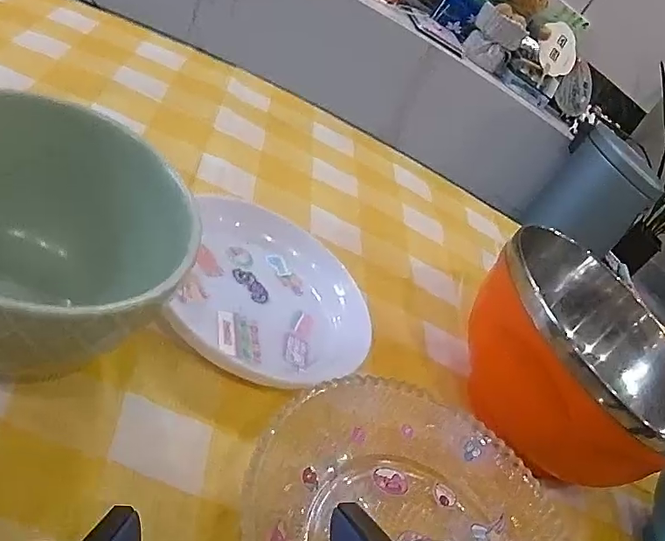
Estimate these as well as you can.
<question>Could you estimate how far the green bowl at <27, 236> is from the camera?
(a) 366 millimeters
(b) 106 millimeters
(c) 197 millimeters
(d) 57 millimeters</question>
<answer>c</answer>
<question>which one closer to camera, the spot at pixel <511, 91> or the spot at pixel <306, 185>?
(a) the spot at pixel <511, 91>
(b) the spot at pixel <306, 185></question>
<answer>b</answer>
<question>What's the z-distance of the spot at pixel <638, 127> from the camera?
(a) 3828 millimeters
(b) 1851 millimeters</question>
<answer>b</answer>
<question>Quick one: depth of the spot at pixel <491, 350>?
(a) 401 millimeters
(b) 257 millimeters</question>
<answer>b</answer>
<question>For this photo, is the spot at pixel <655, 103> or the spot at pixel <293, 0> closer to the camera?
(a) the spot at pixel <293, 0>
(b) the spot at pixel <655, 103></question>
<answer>a</answer>
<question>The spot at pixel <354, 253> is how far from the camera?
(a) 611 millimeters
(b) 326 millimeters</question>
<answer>b</answer>
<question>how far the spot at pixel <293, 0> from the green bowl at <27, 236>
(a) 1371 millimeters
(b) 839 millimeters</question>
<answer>a</answer>
